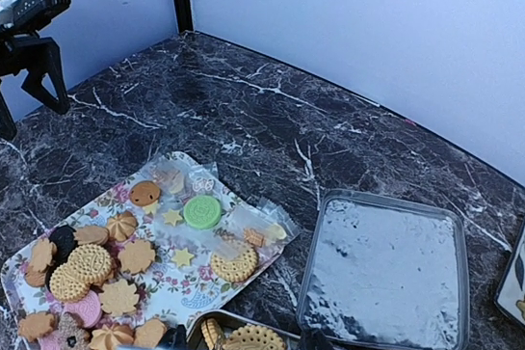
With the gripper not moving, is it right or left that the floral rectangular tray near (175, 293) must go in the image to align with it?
Right.
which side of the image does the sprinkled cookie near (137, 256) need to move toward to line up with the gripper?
Right.
